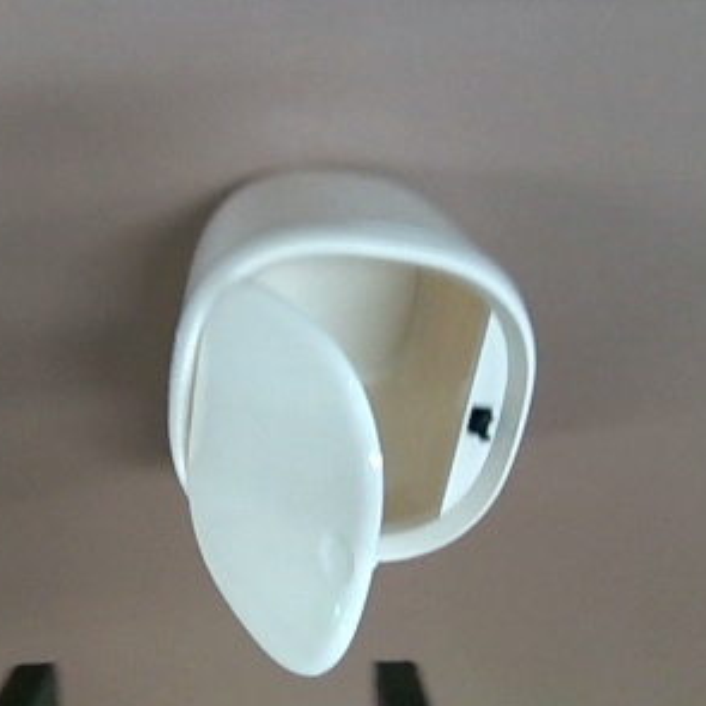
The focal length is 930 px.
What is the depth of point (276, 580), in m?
0.303
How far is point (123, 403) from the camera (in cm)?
48.2
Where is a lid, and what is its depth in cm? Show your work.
Location: (283, 455)
Opposite edges: (283, 300), (283, 666)
Size in pixels = 666 − 300 = 366 px
True size ≈ 12.1 cm
Distance from the camera = focal length × true size ÷ size in pixels = 930 × 12.1 ÷ 366 = 30.7 cm
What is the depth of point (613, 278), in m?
0.466
